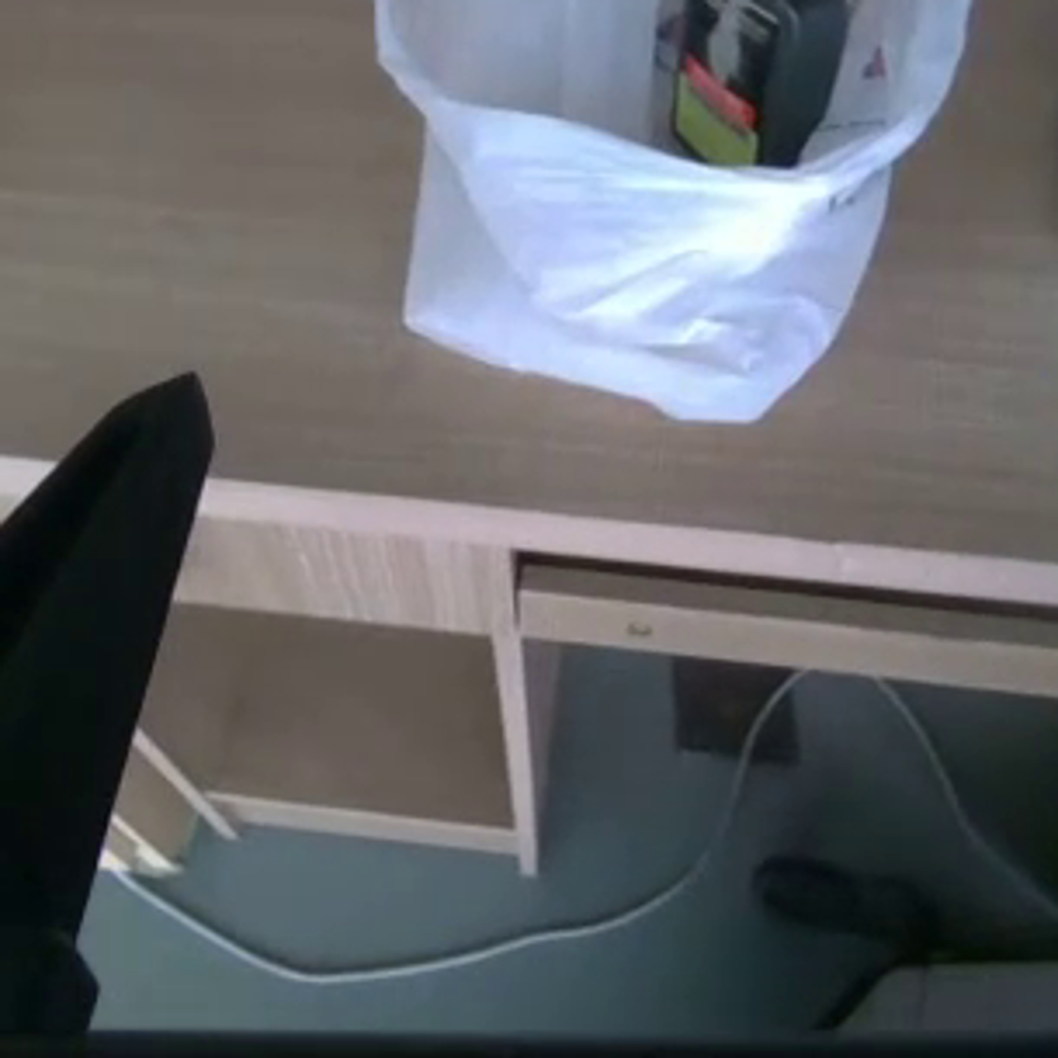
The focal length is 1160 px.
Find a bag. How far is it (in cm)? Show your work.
Pixel: (629, 272)
Opposite edges: (424, 114), (931, 114)
Apparent size = 931 − 424 = 507 px
Physical size ≈ 16.4 cm
Depth = focal length × physical size ÷ apparent size = 1160 × 16.4 ÷ 507 = 37.5 cm
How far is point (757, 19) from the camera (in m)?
0.409
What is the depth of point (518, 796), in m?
0.779
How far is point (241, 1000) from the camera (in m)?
0.937
